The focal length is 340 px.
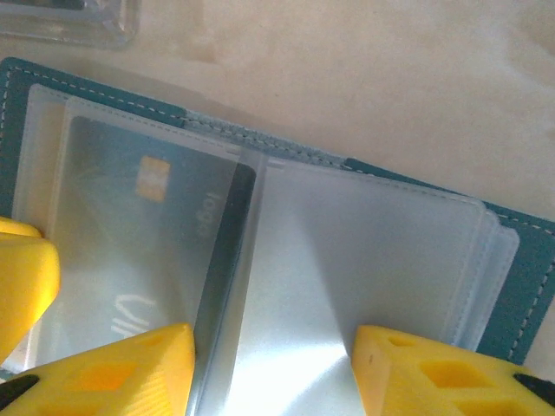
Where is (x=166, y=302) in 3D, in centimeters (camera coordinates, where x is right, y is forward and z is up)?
(-3.1, 9.4, -2.5)

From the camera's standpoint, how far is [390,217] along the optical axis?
8.1cm

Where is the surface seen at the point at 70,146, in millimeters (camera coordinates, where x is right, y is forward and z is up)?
(-57, 93, 18)

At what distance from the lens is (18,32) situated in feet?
0.33

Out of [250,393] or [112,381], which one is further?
[250,393]

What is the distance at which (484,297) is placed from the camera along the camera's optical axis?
0.09m

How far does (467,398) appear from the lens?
0.187 feet

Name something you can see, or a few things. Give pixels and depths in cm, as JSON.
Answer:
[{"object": "holder", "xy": [531, 260], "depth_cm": 8.3}, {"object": "blue-grey credit card", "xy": [147, 225], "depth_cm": 9.2}]

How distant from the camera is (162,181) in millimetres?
89

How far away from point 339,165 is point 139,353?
6.4 centimetres

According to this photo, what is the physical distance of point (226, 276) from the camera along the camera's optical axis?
0.09 m

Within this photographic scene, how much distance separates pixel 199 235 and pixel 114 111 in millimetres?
40

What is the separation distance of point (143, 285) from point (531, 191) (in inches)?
4.11

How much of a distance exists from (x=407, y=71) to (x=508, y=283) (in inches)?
2.32

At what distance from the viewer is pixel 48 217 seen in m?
0.10

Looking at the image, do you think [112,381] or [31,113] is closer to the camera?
[112,381]

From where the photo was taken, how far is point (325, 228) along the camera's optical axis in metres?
0.08
